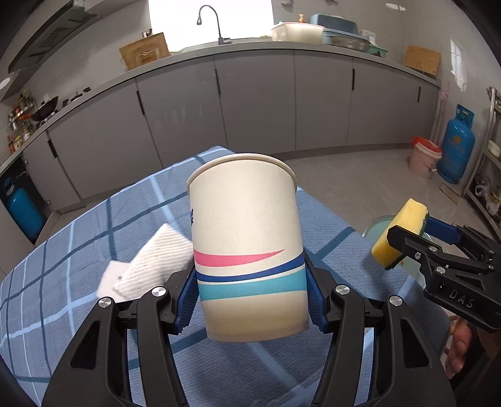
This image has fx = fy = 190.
If you walked around to the far side and faced the camera, would the white paper cup be on your right or left relative to the yellow-green sponge?
Answer: right
After rotating this photo by 180 degrees, is the white paper cup to the left or right of the yellow-green sponge?
Answer: right
Assuming x increases rightward, does the white knitted cloth at column 167, row 252 have a larger x-coordinate than the image's centre pixel?
Answer: no
If pixel size alone were used to judge real size, would that method overestimate or underestimate the white paper cup relative to the yellow-green sponge?
Answer: overestimate
When rendering a z-buffer whose values increase with distance from the camera, which has the smaller value, the white paper cup or the yellow-green sponge?
Answer: the white paper cup
